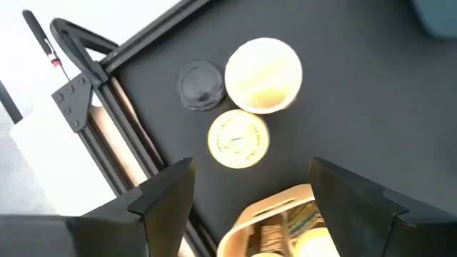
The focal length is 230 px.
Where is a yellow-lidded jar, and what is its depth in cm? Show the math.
Position in the image: (238, 135)
Opposite edges: (209, 130), (267, 149)
Size in the image = √((267 - 209)² + (149 - 130)²) = 61 px
Physical size ≈ 5.1 cm
Distance = focal length · physical size / size in the image = 230 · 5.1 / 61 = 19.2 cm
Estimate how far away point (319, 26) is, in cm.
27.2
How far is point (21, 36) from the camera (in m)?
0.329
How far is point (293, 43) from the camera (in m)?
0.277
